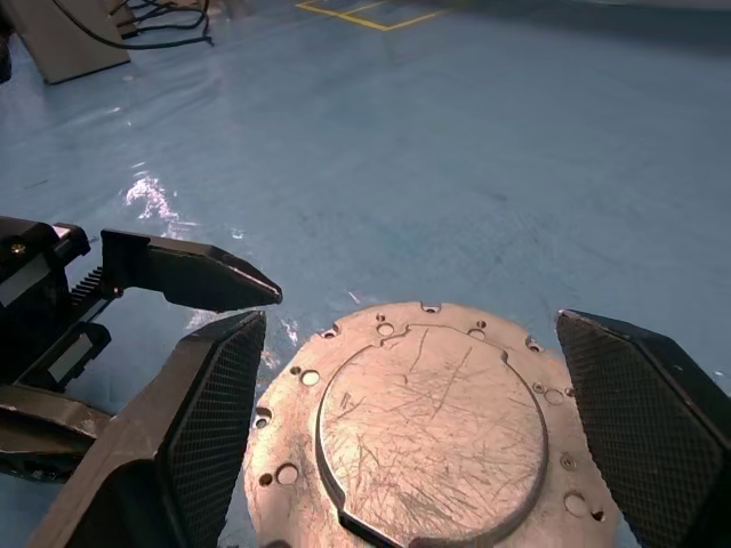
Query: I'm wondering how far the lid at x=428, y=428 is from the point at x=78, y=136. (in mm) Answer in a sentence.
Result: The vector from the point at x=78, y=136 to the lid at x=428, y=428 has a length of 475 millimeters.
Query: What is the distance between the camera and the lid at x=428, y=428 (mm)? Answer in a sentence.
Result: The distance from the camera to the lid at x=428, y=428 comes out to 95 millimeters.
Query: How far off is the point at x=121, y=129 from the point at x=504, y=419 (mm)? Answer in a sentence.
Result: The segment joining the point at x=504, y=419 and the point at x=121, y=129 has a length of 459 millimeters.
